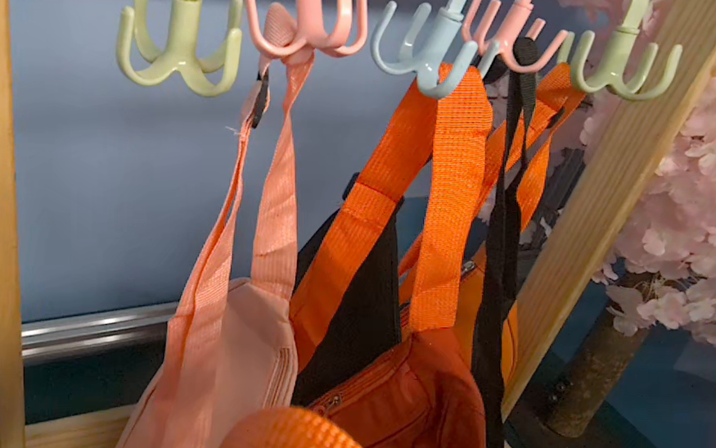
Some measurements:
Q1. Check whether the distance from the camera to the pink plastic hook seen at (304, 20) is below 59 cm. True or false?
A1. true

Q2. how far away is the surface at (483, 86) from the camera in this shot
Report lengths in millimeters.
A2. ~387 mm

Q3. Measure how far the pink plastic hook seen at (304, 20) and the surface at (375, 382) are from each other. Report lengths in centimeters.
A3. ~32.4 cm

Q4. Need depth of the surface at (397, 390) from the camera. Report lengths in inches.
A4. ~18.9 in

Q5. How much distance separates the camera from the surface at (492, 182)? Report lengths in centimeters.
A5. ~43.9 cm

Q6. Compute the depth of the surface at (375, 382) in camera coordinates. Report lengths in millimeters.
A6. ~494 mm

